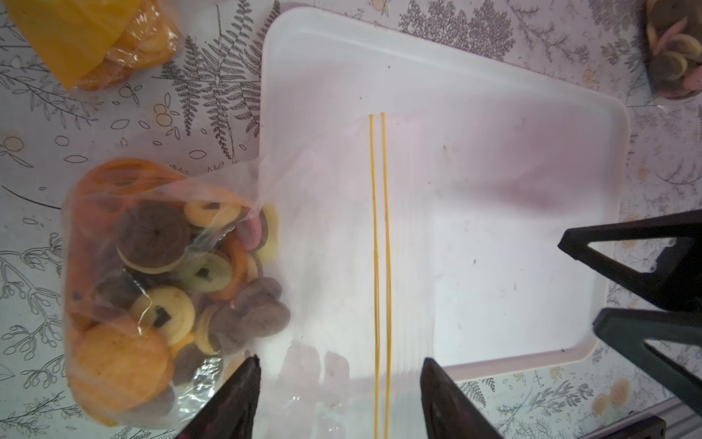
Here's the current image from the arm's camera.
Operator: Pixel (550,307) and pixel (438,126): which is further from the camera?
Robot: Farther: pixel (550,307)
Operator: At what distance from the camera does pixel (585,44) appear, in cm?
Robot: That's 25.4 cm.
Operator: Say the depth of pixel (217,17). Give it in cm.
Robot: That's 16.2 cm.
Operator: Distance from pixel (438,126) to pixel (217,17), in cm?
Robot: approx 17.9 cm
